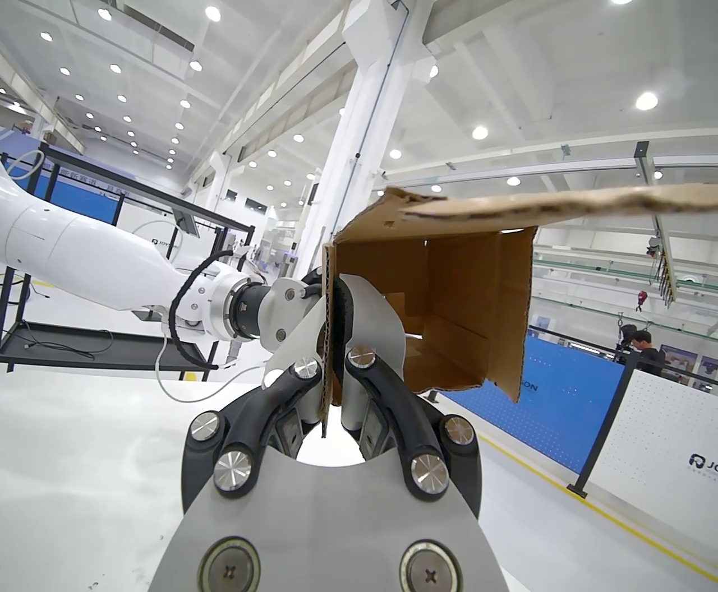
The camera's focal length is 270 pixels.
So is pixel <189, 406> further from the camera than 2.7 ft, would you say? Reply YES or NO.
NO.
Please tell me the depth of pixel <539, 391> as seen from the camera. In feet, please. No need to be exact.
7 ft.
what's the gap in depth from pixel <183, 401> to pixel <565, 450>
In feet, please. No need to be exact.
5 ft.
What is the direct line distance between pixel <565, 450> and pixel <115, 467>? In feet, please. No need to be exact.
10 ft.
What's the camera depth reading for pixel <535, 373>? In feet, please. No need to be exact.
8 ft.
